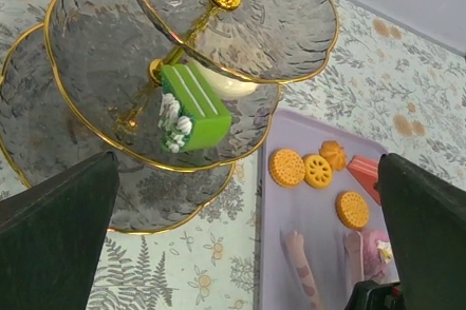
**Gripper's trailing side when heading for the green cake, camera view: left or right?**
right

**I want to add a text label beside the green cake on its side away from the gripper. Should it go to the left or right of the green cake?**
left

